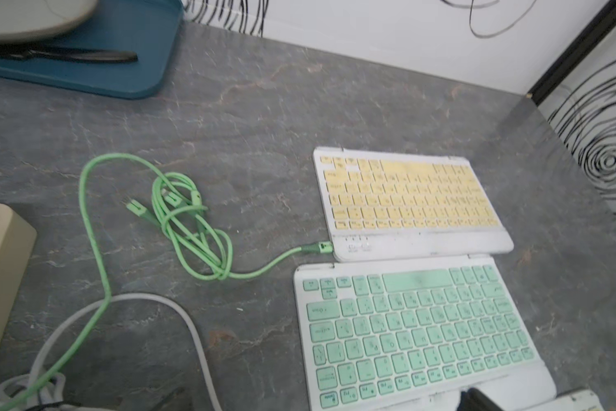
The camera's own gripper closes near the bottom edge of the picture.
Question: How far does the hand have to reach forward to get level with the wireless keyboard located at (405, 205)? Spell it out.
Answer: two hundred fifty-four millimetres

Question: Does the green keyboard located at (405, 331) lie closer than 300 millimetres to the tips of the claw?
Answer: yes

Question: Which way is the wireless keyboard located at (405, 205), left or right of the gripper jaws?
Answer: right

